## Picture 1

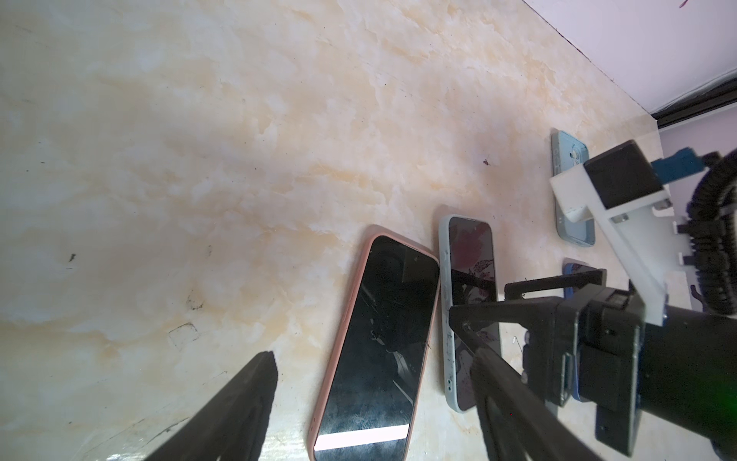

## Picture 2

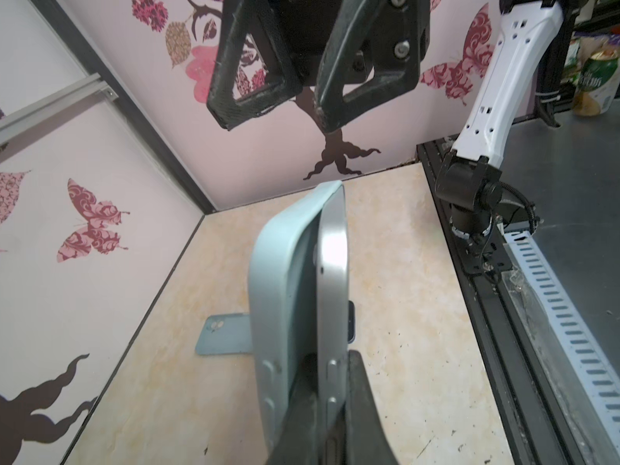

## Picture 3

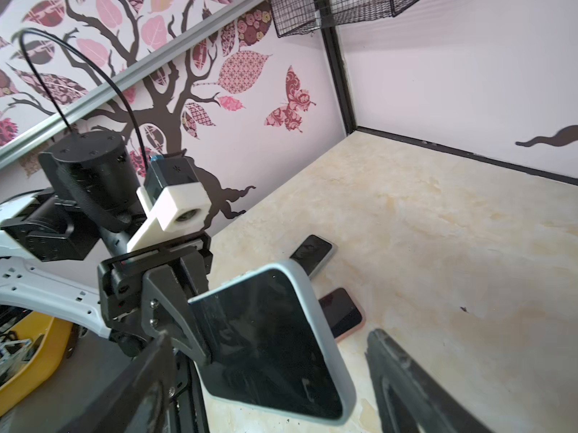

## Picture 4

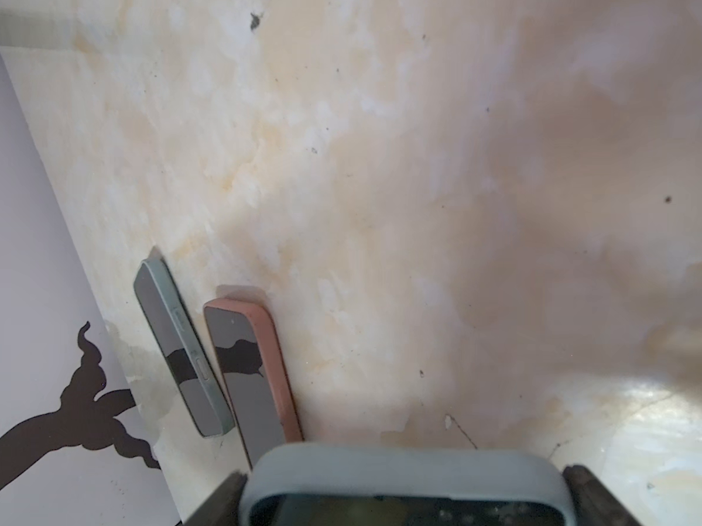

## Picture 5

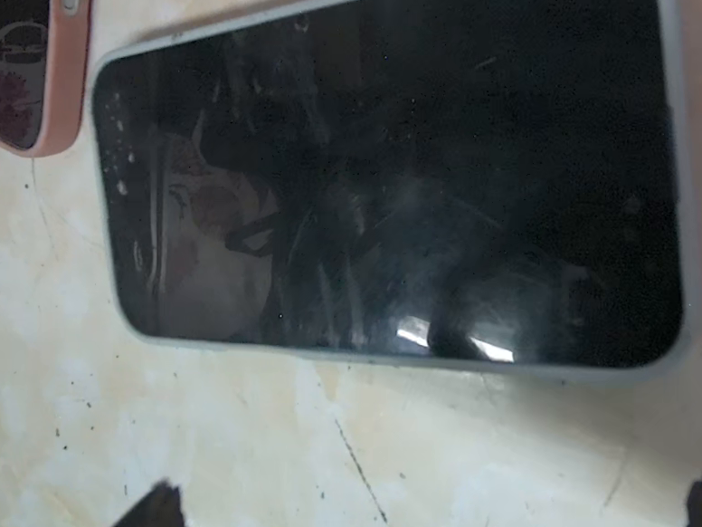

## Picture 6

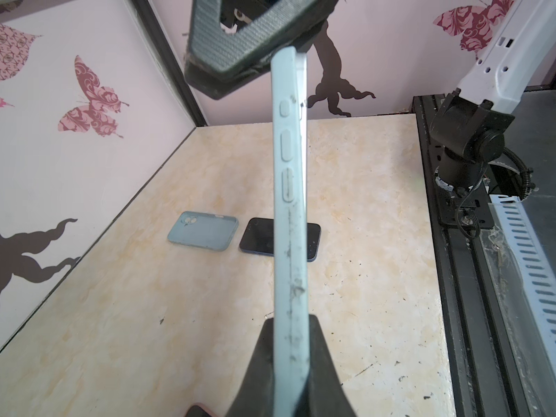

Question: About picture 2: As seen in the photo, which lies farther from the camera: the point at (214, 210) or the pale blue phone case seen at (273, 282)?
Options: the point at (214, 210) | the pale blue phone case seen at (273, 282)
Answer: the point at (214, 210)

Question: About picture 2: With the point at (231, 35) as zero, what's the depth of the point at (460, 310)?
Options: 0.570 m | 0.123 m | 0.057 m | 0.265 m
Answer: 0.265 m

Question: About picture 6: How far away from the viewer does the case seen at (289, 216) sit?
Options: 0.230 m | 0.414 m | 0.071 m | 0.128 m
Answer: 0.071 m

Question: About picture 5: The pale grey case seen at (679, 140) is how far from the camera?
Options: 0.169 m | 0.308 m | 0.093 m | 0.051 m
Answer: 0.093 m

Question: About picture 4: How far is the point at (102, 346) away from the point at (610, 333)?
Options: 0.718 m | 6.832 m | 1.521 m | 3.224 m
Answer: 0.718 m

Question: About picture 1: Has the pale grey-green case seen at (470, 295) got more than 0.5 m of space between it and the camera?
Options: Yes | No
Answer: No

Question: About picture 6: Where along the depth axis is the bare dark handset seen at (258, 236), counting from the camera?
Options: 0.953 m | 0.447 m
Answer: 0.447 m

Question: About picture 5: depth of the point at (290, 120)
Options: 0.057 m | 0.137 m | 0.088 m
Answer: 0.137 m

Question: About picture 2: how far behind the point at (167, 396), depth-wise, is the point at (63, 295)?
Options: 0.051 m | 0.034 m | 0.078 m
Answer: 0.078 m

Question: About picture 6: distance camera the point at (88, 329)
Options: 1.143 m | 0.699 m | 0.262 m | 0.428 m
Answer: 0.428 m

